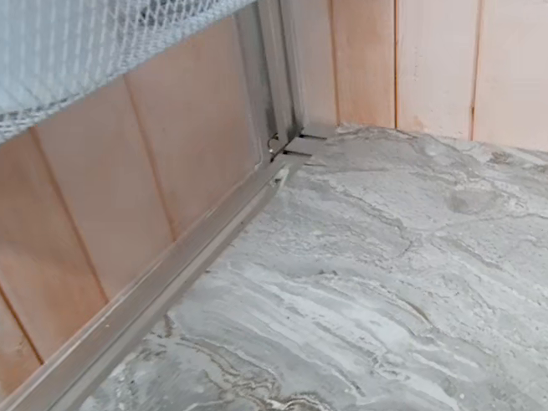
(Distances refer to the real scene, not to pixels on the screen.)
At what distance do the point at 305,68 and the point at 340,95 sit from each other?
0.035m

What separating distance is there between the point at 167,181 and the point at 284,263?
120 millimetres

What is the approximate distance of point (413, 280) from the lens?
0.307 meters

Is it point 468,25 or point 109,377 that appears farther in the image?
point 468,25

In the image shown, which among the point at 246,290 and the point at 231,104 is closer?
the point at 246,290

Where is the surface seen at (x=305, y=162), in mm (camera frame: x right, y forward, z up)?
(27, 441, 28)

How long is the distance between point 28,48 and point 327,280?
0.601ft

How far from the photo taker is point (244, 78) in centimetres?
47.6

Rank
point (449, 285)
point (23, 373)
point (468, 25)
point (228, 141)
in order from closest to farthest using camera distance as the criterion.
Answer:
point (449, 285) < point (23, 373) < point (468, 25) < point (228, 141)

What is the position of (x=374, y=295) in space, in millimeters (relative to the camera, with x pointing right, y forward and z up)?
(55, 303, -46)

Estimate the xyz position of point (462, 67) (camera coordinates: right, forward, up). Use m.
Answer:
(0.143, 0.422, 0.098)

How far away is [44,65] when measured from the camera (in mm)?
192

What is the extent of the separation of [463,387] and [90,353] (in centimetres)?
18.8

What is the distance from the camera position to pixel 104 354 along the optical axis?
306 millimetres

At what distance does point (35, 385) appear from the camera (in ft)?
0.978

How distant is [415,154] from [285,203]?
0.352 feet

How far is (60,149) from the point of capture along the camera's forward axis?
35.8 centimetres

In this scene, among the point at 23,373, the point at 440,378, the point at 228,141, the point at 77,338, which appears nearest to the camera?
the point at 440,378

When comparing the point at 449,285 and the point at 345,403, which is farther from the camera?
the point at 449,285

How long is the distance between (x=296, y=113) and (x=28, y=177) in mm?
220

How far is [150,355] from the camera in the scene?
300mm

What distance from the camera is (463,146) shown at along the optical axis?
1.394ft

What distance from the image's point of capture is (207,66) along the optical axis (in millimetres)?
444
